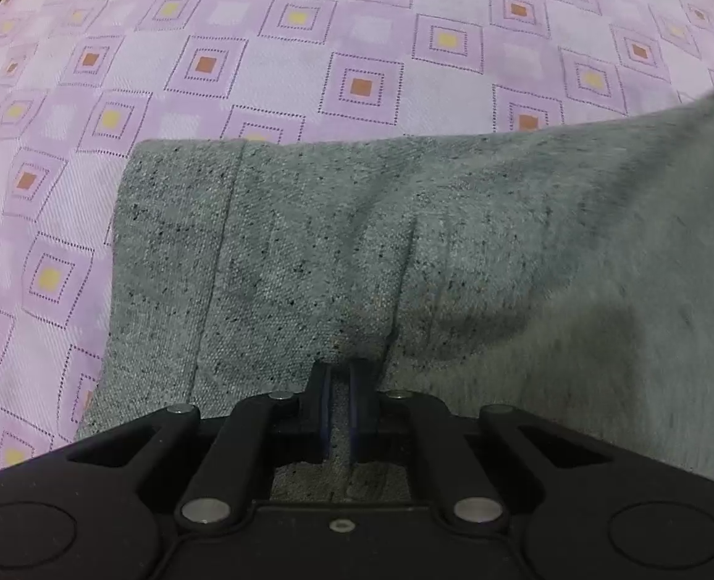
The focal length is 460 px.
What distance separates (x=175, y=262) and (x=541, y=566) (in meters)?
0.132

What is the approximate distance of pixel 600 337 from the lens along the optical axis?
135 mm

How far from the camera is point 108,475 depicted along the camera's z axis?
0.207 feet

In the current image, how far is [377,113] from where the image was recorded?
0.557 feet

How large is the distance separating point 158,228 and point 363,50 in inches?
4.48

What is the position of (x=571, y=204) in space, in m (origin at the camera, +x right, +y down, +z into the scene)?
(0.072, -0.028, 0.140)

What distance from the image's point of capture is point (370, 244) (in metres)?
0.138

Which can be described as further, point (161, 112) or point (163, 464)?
point (161, 112)

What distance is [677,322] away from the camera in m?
0.135

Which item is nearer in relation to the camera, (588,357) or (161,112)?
(588,357)

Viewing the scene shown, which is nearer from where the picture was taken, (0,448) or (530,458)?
(530,458)

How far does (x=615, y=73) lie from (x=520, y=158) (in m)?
0.098

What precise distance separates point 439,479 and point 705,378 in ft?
0.420

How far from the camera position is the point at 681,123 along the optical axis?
15.4cm

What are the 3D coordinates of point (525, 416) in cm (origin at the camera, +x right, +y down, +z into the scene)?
(3.6, 2.7, 9.2)

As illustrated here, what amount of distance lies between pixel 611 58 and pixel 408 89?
114mm

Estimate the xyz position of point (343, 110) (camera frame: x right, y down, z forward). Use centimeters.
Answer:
(-0.5, -6.9, 17.0)

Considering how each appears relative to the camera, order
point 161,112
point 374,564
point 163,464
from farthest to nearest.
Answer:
1. point 161,112
2. point 163,464
3. point 374,564

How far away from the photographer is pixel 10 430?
5.30 inches

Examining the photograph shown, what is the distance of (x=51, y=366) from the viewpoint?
0.141 meters

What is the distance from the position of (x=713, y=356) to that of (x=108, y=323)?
0.219 metres

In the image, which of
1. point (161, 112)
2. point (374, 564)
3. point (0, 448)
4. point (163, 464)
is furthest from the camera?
point (161, 112)

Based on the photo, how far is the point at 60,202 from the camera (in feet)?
0.528
